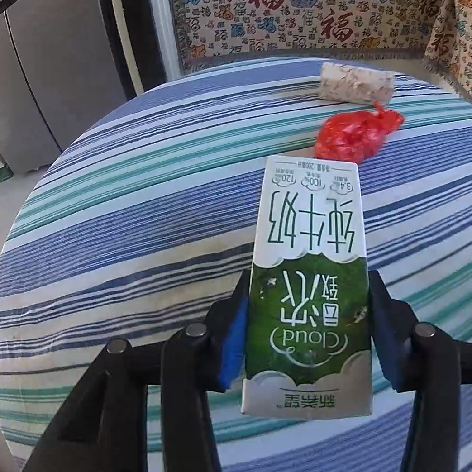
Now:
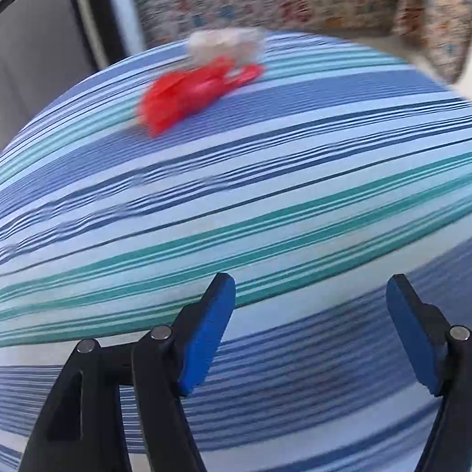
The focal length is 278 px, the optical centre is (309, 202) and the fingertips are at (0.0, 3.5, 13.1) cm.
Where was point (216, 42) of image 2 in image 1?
[353, 81]
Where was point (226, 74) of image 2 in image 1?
[383, 123]
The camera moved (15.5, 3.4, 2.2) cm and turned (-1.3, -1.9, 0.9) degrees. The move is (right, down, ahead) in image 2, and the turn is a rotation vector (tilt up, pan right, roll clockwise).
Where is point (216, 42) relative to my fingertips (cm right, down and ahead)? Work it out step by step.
In image 1: (353, 81)
Lens distortion: too large to triangulate
Depth ≈ 24.3 cm
Right of the camera ≈ -9.7 cm
Down from the camera ≈ -16.6 cm
From the fingertips = (right, down, depth) - fingertips = (-9.7, -16.6, 24.3) - (0.0, 3.5, 13.1) = (-9.7, -20.1, 11.2) cm
Between the fingers? no
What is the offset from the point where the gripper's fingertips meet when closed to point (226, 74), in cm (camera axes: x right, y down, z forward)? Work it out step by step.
In image 1: (383, 123)
Lens distortion: too large to triangulate
Depth ≈ 22.9 cm
Right of the camera ≈ -7.7 cm
Down from the camera ≈ -11.8 cm
From the fingertips = (right, down, depth) - fingertips = (-7.7, -11.8, 22.9) - (0.0, 3.5, 13.1) = (-7.7, -15.3, 9.8) cm
Between the fingers? no
